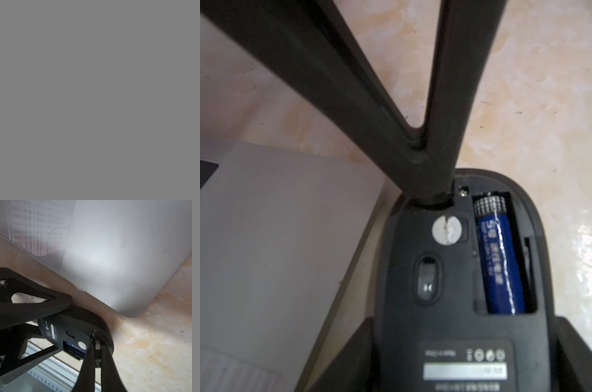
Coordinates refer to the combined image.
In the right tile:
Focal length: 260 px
What's the camera's distance to the black mouse at (428, 319)? Reply in plain English.
The black mouse at (428, 319) has a depth from the camera of 77 mm.
closer to camera: the blue battery at (499, 253) or the spot at (201, 67)? Reply in plain English.
Between the blue battery at (499, 253) and the spot at (201, 67), the one more in the foreground is the blue battery at (499, 253).
depth check: the spot at (516, 388) vs the spot at (345, 230), which is farther
Reply in plain English.
As for the spot at (516, 388) and the spot at (345, 230), the farther away is the spot at (345, 230).
If I'm looking through this camera, how far away is the spot at (323, 239)? Reply in plain English.
The estimated depth of the spot at (323, 239) from the camera is 129 mm.
